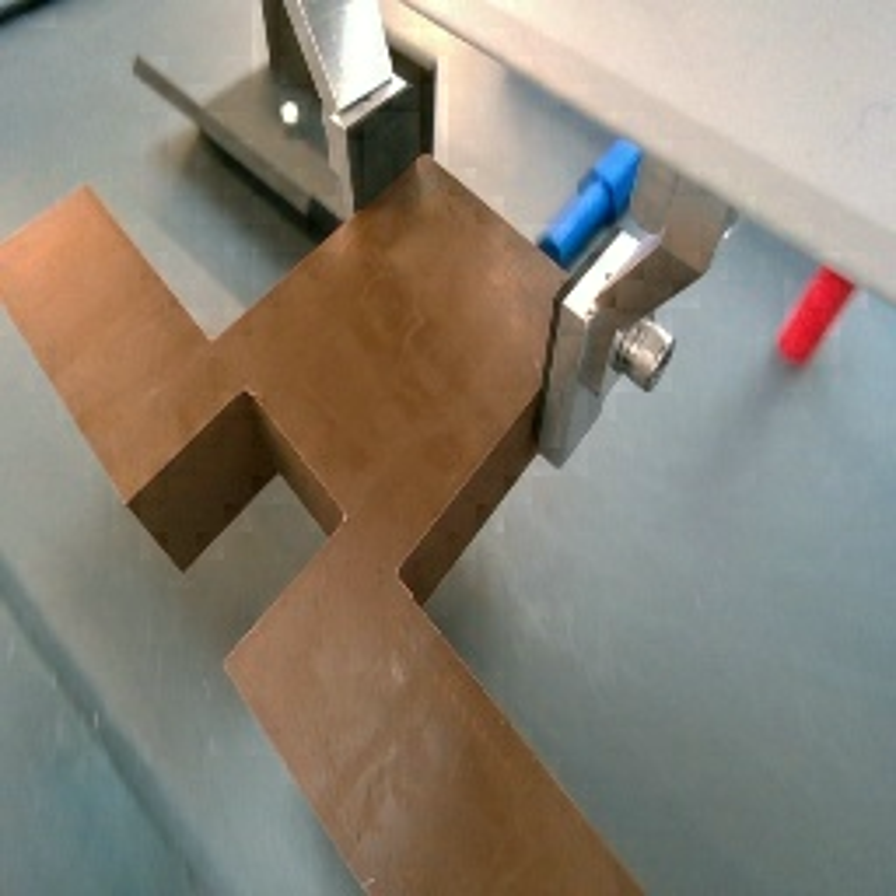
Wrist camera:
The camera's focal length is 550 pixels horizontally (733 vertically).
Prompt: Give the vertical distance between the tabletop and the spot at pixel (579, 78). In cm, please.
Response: It's 14.3 cm up.

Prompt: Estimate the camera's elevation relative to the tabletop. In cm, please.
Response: The camera is at 18.0 cm.

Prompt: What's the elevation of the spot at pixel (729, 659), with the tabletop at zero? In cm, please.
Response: It's 0.0 cm up.

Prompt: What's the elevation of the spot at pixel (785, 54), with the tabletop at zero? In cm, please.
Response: It's 15.4 cm up.

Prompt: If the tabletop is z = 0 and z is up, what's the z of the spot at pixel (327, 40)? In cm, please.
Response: Its height is 11.1 cm.

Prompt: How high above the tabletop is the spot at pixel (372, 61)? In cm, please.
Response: It's 10.5 cm up.

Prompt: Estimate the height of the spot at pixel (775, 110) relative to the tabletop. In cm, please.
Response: Its height is 15.0 cm.

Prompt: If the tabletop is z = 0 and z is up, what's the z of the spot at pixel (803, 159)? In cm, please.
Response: Its height is 14.8 cm.

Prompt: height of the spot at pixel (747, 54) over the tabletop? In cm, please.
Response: Its height is 15.2 cm.

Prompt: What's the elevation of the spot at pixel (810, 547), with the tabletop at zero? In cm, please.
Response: It's 0.0 cm up.

